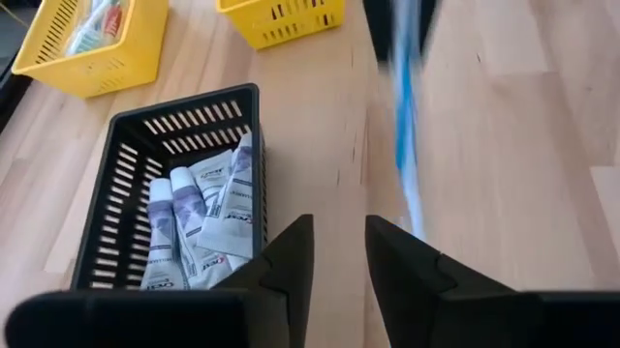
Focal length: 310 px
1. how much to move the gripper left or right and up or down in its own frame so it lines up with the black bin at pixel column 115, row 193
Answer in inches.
Move 5.6 in left and 1.1 in down.
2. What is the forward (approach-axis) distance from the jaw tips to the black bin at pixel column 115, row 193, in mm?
Roughly 96 mm ahead of the tips.
